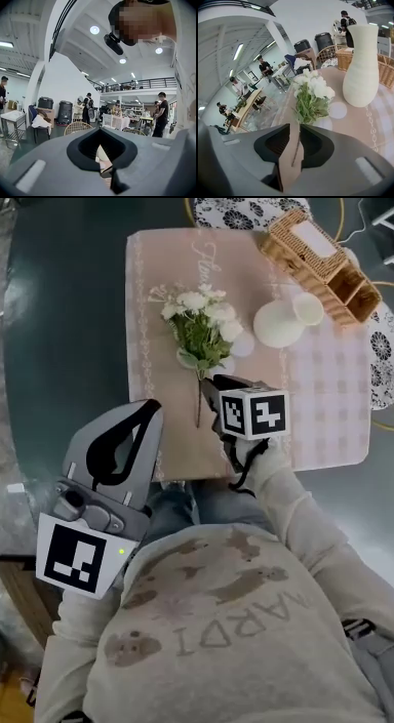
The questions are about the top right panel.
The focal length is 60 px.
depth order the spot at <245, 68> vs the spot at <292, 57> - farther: spot at <245, 68>
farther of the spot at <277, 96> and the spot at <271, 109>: spot at <277, 96>
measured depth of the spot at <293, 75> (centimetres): 228
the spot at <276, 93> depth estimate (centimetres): 264
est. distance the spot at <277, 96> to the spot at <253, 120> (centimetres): 149
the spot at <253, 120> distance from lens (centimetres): 210
